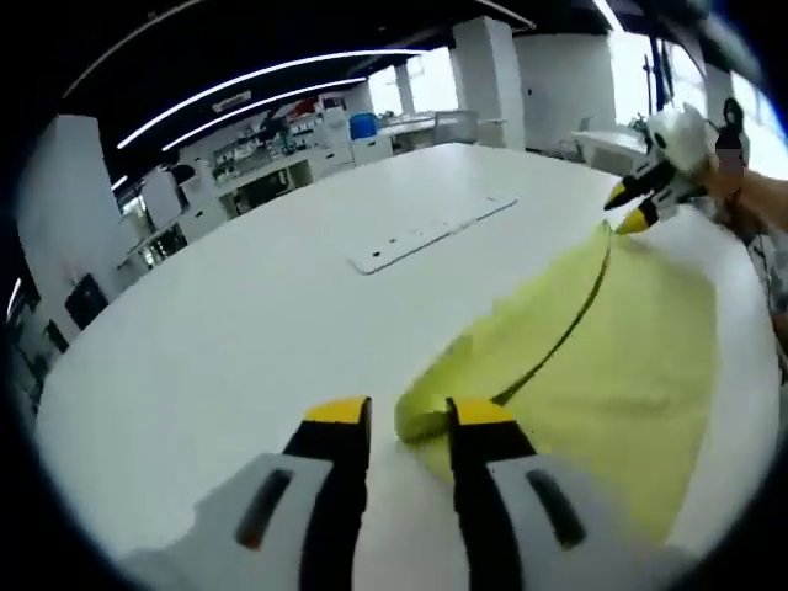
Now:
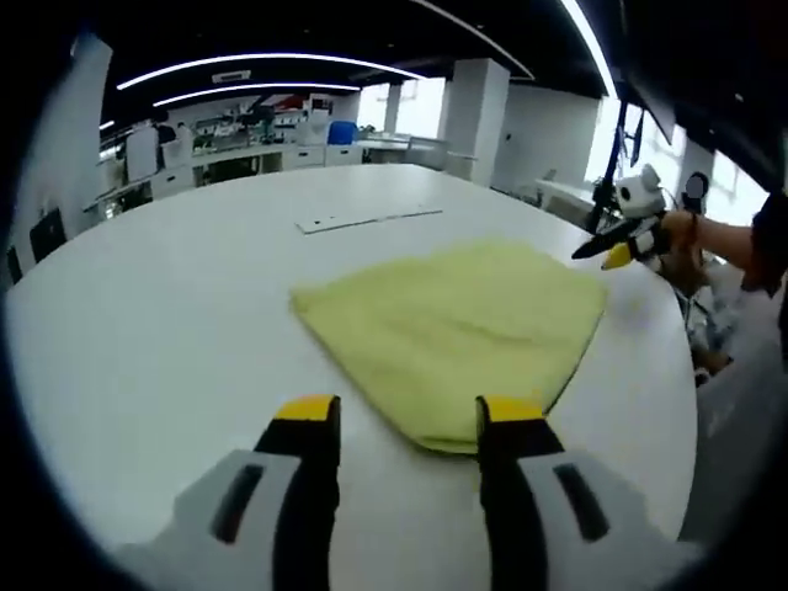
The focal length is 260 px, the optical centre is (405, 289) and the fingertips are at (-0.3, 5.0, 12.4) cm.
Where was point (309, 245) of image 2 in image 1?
[370, 282]
